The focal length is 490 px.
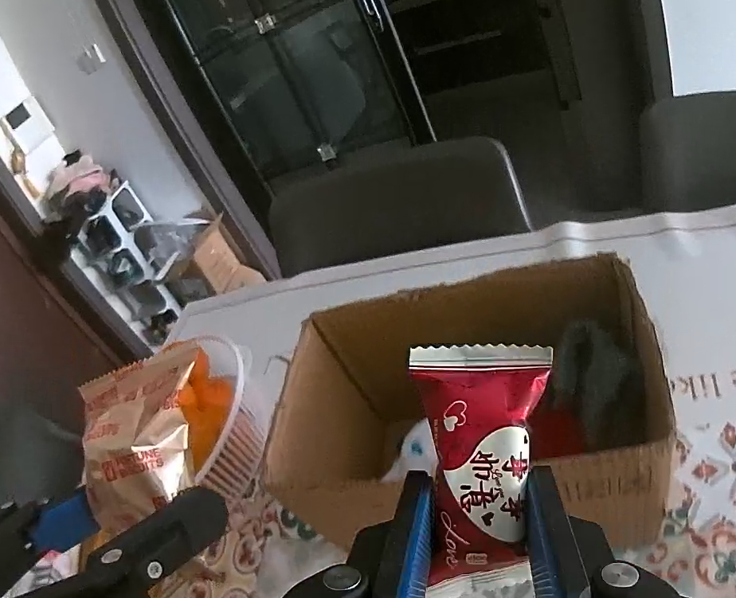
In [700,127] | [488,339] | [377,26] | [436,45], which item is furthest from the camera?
[436,45]

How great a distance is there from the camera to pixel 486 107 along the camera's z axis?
2722 mm

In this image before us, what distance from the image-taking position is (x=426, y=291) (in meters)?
0.336

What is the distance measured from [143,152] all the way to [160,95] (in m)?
0.261

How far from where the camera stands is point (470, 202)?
60.2cm

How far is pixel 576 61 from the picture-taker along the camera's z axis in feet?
4.301

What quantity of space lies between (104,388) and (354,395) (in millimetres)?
259

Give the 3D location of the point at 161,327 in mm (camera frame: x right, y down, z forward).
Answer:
(-910, 100, 2011)

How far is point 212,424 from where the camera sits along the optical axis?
444 mm

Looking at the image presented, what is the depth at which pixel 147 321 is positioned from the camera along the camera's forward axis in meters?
2.016

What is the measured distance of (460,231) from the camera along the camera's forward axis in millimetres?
622

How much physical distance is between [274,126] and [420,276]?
4.020ft

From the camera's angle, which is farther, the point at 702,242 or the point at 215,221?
the point at 215,221

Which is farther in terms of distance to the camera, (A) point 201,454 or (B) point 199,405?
(B) point 199,405

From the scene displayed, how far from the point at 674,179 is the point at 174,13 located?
1584 mm

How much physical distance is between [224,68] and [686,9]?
1393 mm

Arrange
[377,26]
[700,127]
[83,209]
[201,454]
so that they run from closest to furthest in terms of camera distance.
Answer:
[201,454], [700,127], [377,26], [83,209]

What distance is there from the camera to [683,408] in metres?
0.331

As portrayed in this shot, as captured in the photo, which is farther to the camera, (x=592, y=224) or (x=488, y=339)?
(x=592, y=224)

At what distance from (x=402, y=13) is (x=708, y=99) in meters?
2.821

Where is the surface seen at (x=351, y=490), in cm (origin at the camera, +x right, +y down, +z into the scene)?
(-1.1, 9.9, 24.5)

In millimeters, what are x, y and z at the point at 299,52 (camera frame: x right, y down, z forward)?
(-247, -771, 1406)

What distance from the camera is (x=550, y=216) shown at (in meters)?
1.706
